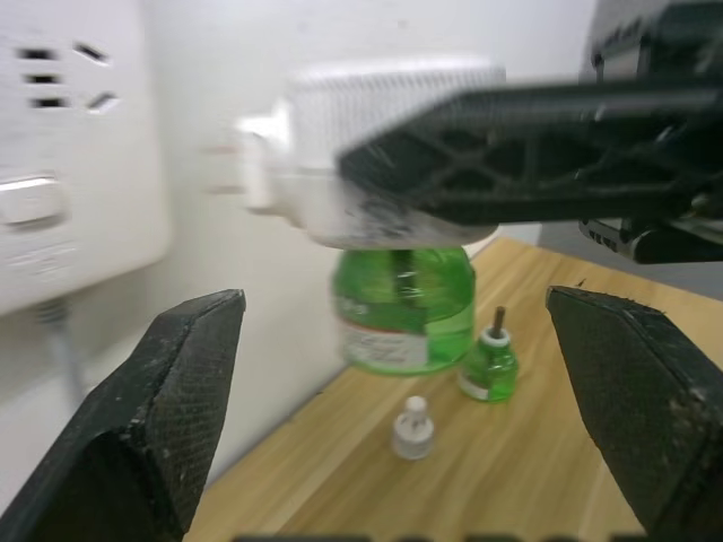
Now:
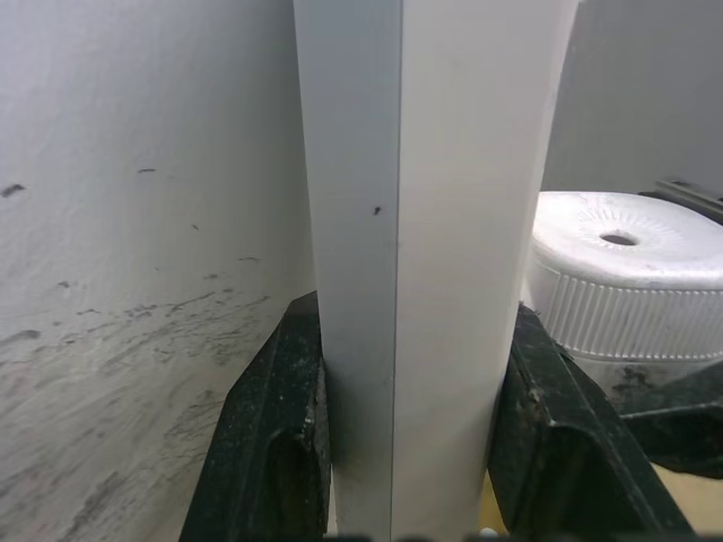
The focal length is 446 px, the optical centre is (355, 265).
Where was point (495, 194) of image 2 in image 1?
out of view
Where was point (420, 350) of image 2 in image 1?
out of view
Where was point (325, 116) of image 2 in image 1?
out of view
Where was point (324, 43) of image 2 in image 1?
out of view
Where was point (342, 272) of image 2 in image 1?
out of view
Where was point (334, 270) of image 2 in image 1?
out of view
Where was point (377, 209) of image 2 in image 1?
out of view
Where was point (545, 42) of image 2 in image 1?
out of view
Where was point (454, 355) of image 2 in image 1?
out of view
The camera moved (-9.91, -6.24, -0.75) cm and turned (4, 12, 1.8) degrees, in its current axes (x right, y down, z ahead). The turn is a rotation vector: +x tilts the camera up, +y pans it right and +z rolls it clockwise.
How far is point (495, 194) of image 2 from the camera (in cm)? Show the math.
Same point in image 1: out of view, so can't triangulate
Estimated depth: about 5.6 cm
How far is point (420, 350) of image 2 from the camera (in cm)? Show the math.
Same point in image 1: out of view, so can't triangulate
Estimated depth: about 6.1 cm
